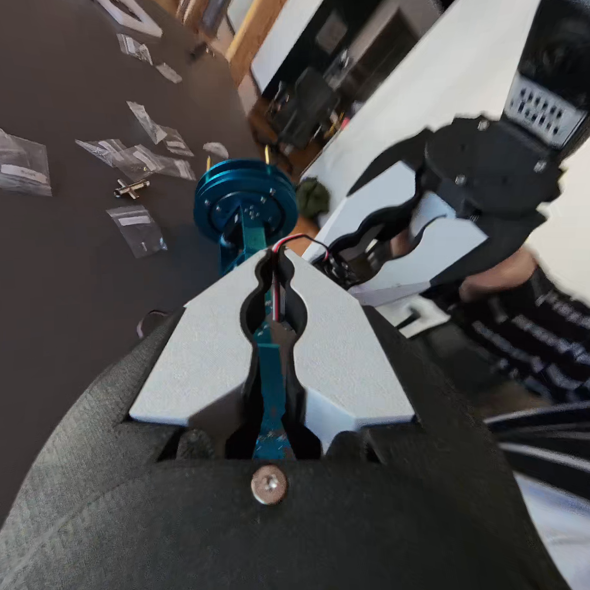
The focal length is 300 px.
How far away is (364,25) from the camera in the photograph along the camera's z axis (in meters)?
4.360

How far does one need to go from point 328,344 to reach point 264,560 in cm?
4.8

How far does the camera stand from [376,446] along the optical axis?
62 millimetres

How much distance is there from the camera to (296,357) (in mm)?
79

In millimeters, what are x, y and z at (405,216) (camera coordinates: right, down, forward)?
(71, -52, 196)

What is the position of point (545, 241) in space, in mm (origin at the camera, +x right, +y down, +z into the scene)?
(1527, -343, 1907)

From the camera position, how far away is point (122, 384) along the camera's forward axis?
0.232 ft

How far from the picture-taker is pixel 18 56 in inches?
12.19

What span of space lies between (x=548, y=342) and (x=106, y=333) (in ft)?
1.238

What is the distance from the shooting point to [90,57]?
0.400 metres

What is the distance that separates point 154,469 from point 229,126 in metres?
0.672

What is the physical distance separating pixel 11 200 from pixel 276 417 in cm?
27.7

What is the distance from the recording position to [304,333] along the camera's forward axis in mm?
87

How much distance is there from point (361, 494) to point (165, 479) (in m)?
0.033

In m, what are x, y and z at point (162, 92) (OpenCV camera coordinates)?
(-0.233, -0.355, 0.484)

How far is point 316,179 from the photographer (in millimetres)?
3215

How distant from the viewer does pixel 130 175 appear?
33.2 centimetres
